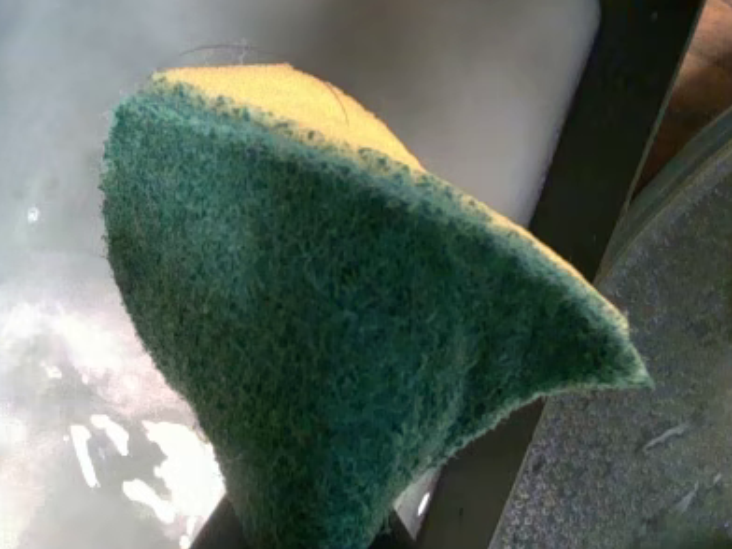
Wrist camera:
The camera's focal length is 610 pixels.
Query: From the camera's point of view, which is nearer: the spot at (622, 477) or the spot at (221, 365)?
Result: Going with the spot at (221, 365).
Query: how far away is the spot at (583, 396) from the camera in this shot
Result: Around 19.8 centimetres.
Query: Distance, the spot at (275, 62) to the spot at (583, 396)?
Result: Somewhere around 14.0 centimetres.
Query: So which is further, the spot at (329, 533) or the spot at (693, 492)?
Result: The spot at (693, 492) lies farther out.
